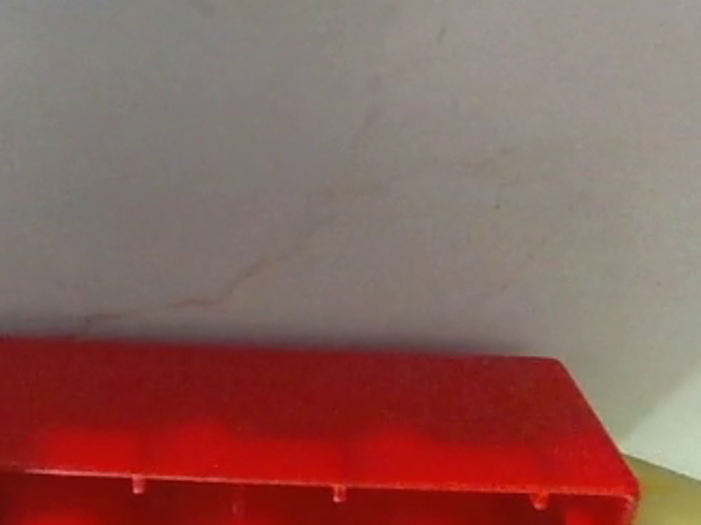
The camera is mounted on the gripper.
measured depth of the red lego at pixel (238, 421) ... 7.5 cm
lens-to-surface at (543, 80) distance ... 8.0 cm
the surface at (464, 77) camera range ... 7.9 cm
